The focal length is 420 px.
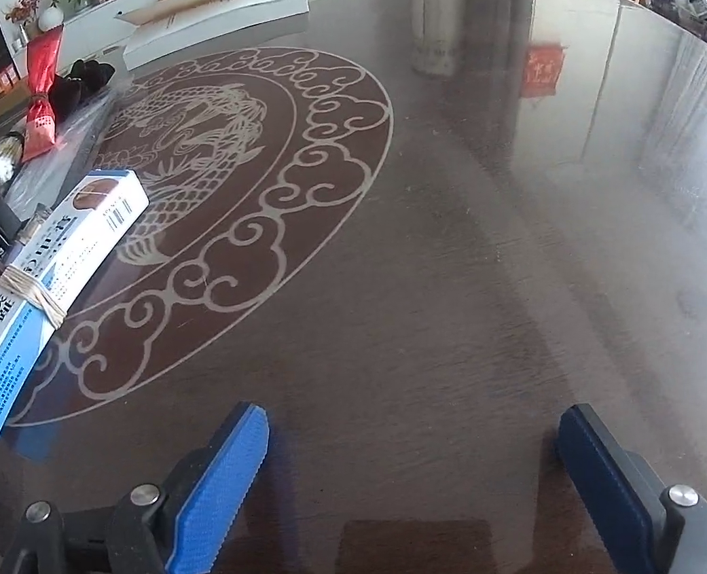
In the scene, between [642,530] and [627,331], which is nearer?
[642,530]

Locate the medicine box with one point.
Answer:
(43,291)

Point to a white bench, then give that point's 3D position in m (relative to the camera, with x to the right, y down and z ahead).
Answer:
[211,12], at (-0.167, -0.299, 0.370)

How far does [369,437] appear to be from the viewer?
0.121 m

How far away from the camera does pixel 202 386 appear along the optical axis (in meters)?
0.138

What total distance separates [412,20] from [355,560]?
409 mm

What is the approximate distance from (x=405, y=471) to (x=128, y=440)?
0.097m

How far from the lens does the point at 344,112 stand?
0.761 feet

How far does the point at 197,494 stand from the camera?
0.255ft

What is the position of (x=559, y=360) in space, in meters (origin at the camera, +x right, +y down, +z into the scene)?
(0.069, 0.025, 0.126)

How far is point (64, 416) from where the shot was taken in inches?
5.32

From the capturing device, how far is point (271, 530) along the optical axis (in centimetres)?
10.7

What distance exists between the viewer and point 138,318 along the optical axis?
0.159m

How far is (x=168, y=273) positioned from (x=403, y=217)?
0.344ft

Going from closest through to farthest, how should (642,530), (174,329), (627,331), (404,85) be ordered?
(642,530) → (627,331) → (174,329) → (404,85)

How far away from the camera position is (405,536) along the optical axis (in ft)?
0.334

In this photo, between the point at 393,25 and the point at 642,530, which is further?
the point at 393,25

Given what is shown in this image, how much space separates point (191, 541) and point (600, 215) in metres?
0.192

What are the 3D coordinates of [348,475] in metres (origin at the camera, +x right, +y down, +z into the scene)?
(-0.003, 0.055, 0.115)
